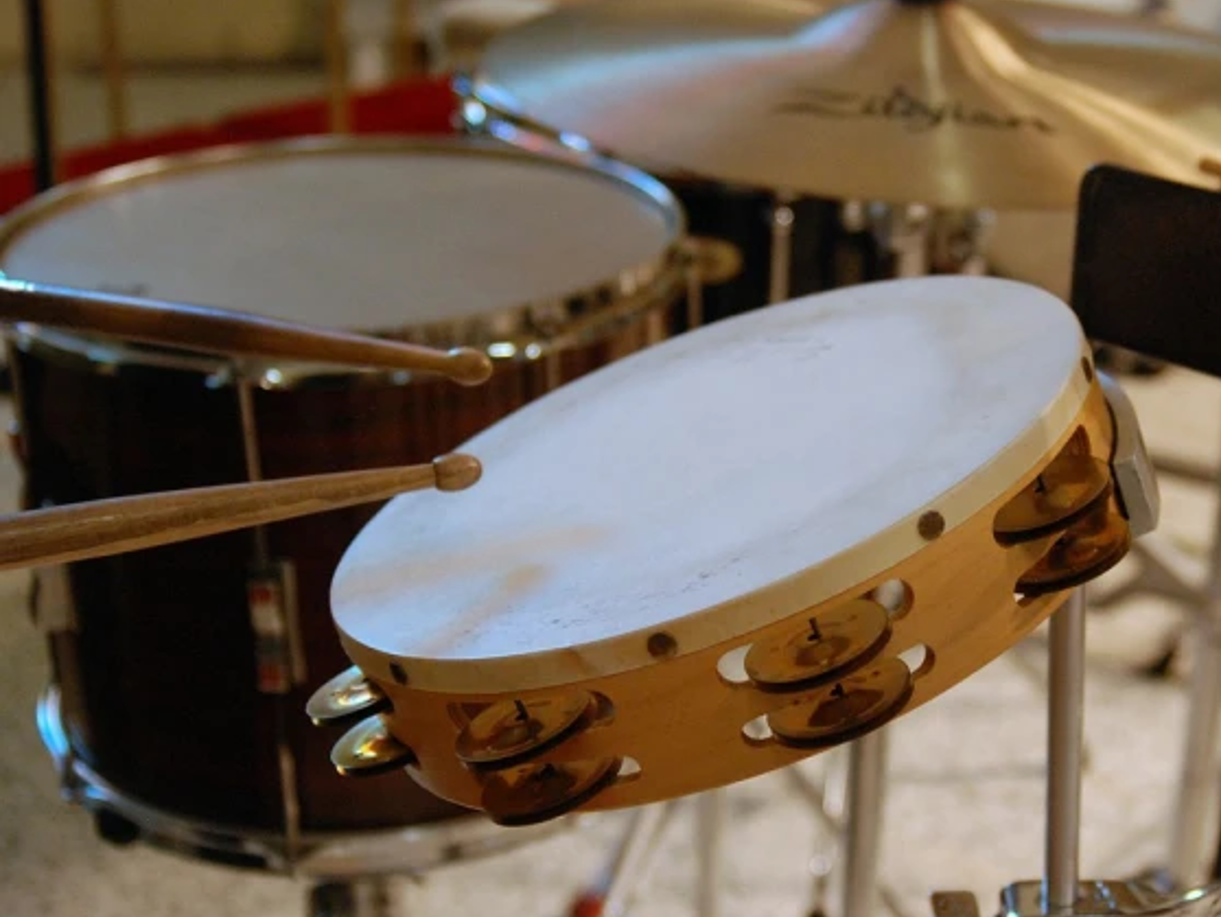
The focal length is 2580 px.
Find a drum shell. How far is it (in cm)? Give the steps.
Position in the image: (195, 594)
Edges: (152, 804), (292, 388)
Size in pixels = √((292 − 152)² + (804 − 388)²) = 439 px
True size ≈ 22.3 cm
Depth = focal length × true size ÷ size in pixels = 2580 × 22.3 ÷ 439 = 131.1 cm
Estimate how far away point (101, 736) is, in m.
1.366
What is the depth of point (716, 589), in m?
0.936
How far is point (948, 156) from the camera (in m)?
1.283
